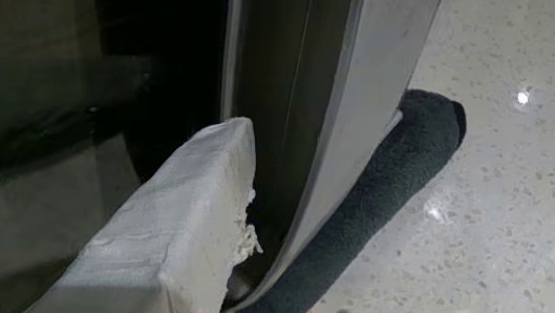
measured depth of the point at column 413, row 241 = 0.280 m.
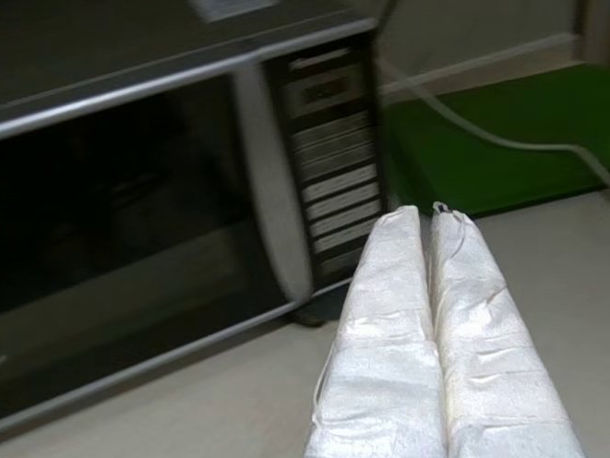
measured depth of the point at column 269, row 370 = 0.579 m.
